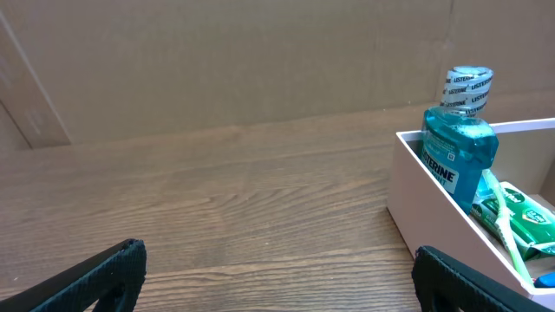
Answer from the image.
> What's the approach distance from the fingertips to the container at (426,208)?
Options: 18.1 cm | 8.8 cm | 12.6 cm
12.6 cm
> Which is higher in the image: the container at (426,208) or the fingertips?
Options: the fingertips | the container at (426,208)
the container at (426,208)
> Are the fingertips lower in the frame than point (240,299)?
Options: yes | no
no
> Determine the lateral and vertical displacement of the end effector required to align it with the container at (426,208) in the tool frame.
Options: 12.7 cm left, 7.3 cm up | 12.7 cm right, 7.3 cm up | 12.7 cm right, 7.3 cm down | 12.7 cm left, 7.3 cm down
12.7 cm right, 7.3 cm down
